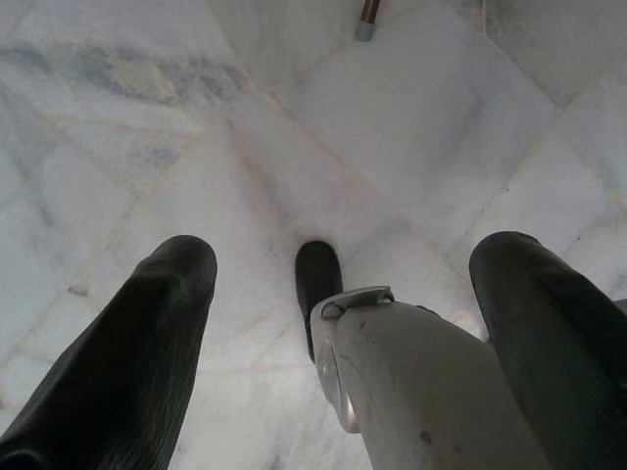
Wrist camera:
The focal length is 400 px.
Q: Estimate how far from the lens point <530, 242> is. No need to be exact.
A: 9 cm or so.
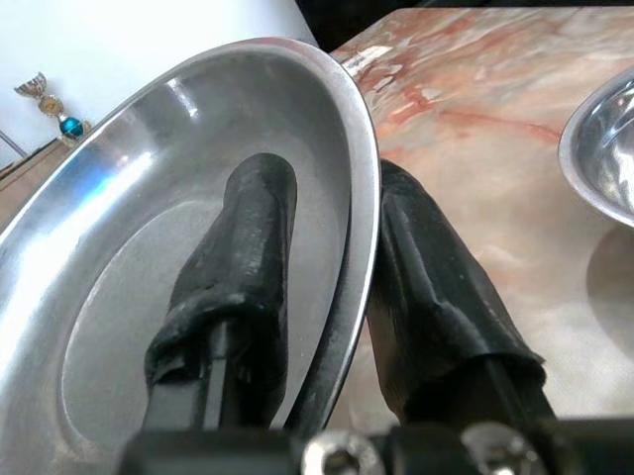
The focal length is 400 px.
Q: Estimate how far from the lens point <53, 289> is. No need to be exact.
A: 19 cm or so.
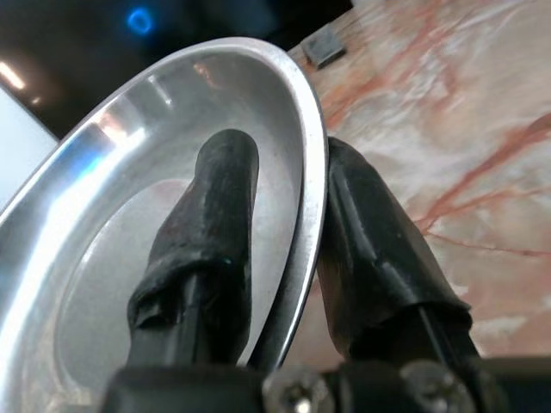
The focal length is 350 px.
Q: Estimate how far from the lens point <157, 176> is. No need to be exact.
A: 19 cm or so.
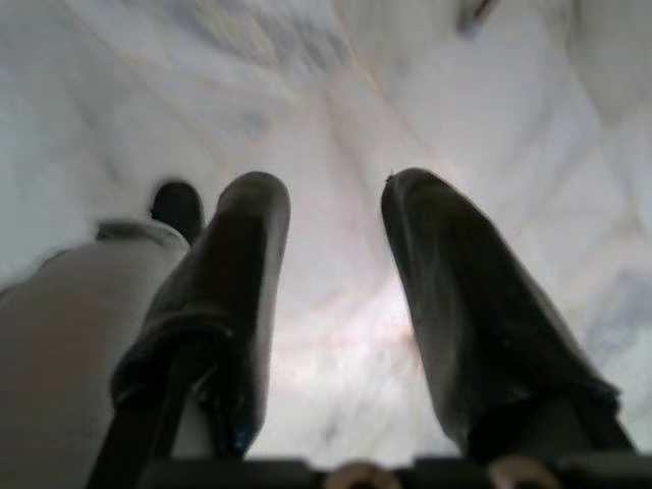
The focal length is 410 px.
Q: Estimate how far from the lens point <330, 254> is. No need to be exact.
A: 62 cm or so.
